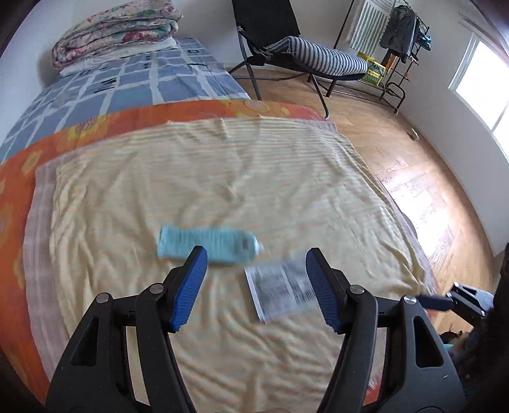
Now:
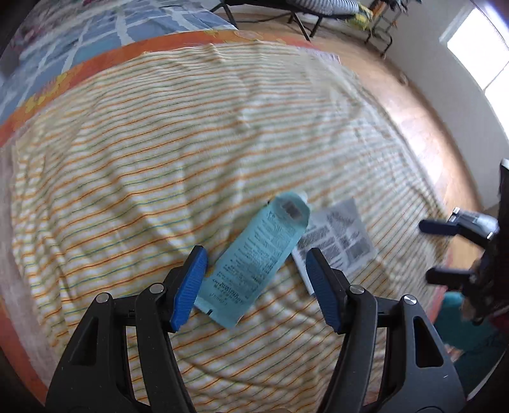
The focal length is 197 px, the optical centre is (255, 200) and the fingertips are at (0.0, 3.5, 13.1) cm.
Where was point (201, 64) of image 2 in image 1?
[210, 138]
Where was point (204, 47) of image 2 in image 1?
[215, 121]
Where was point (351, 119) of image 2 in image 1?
[329, 188]
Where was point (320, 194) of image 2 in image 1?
[281, 250]
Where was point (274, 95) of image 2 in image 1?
[262, 170]
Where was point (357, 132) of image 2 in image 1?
[332, 200]
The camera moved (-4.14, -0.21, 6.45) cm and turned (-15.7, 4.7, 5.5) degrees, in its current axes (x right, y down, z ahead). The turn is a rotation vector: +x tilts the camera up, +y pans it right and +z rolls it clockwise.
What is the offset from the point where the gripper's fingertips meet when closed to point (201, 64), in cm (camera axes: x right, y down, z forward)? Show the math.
Same point in image 1: (210, 138)
Lens distortion: too large to triangulate
Depth ≈ 18.8 cm
Right of the camera ≈ -6.5 cm
Down from the camera ≈ -16.3 cm
Offset = (right, down, depth) - fingertips = (-6.5, -16.3, 18.8) - (0.0, 3.5, 13.1) = (-6.5, -19.8, 5.7) cm
Is that point where the fingertips would close? no
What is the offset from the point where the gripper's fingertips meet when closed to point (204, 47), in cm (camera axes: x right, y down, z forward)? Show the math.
Same point in image 1: (215, 121)
Lens distortion: too large to triangulate
Depth ≈ 20.1 cm
Right of the camera ≈ -7.0 cm
Down from the camera ≈ -21.0 cm
Offset = (right, down, depth) - fingertips = (-7.0, -21.0, 20.1) - (0.0, 3.5, 13.1) = (-7.0, -24.5, 7.0) cm
Is that point where the fingertips would close? no
